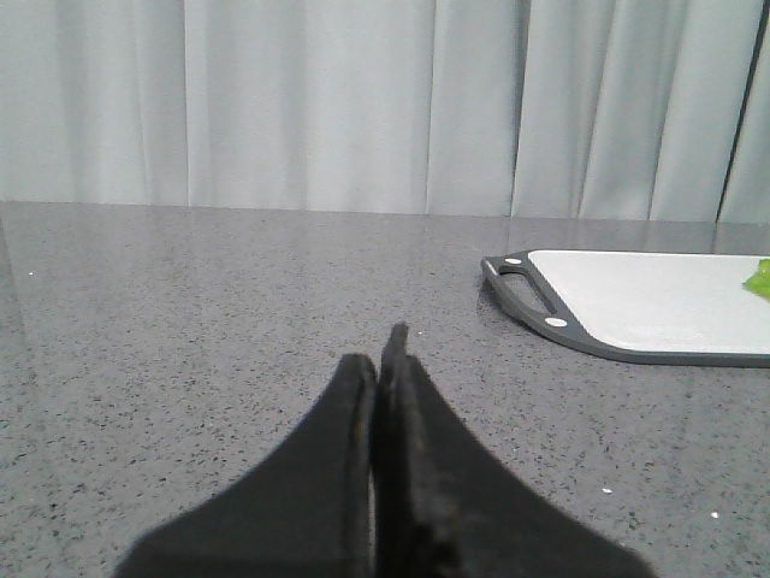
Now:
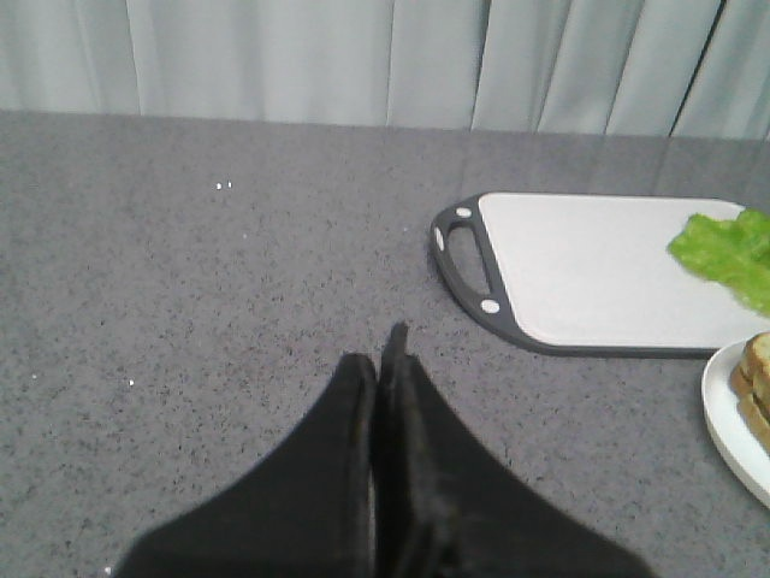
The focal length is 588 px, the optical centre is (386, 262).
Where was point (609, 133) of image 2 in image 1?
[653, 219]
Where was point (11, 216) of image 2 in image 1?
[49, 261]
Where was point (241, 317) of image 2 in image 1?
[278, 329]
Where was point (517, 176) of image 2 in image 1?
[565, 243]
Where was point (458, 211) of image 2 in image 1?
[508, 260]
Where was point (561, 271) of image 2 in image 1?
[629, 300]
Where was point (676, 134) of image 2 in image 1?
[723, 220]
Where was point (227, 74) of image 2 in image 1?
[274, 164]
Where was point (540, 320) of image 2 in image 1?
[617, 333]
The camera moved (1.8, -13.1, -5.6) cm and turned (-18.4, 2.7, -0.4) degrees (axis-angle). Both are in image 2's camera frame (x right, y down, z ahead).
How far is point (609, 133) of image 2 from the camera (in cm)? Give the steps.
Match in image 1: (653, 219)
Lens distortion: small
Without the rotation = (653, 219) rotated by (18.4, -2.7, 0.4) degrees = (640, 23)
Shift in y = 23 - 133 = -110 px
Pixels from centre = 23 - 262 = -239 px
Depth = (focal length * move down - pixels from centre * move ahead) / shift = (588 * (-13.1) - (-239) * (-5.6)) / (-110) = (-7702.8 - 1338.4) / (-110) = -9041.2 / (-110) = 82.2 cm
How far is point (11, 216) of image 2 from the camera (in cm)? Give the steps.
Match in image 1: (49, 261)
Lens distortion: small
Without the rotation = (49, 261) rotated by (18.4, -2.7, 0.4) degrees = (-9, 59)
Shift in y = 59 - 216 = -157 px
Pixels from centre = 59 - 262 = -203 px
Depth = (focal length * move down - pixels from centre * move ahead) / shift = (588 * (-13.1) - (-203) * (-5.6)) / (-157) = (-7702.8 - 1136.8) / (-157) = -8839.6 / (-157) = 56.3 cm
